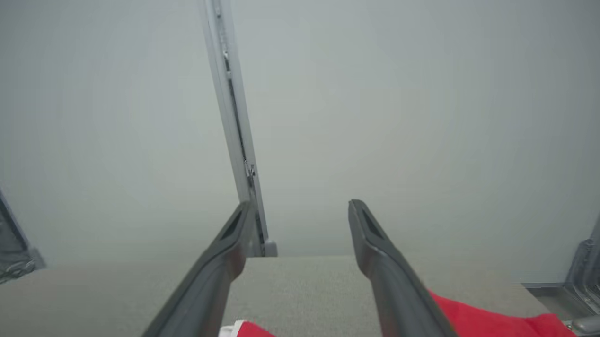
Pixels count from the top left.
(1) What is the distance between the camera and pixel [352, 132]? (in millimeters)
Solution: approximately 630 mm
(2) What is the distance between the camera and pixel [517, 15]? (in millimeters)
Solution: approximately 511 mm
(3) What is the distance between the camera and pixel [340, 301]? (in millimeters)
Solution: approximately 325 mm
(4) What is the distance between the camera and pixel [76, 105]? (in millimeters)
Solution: approximately 681 mm
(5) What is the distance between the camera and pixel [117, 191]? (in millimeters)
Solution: approximately 753 mm
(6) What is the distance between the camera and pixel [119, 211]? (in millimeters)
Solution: approximately 774 mm
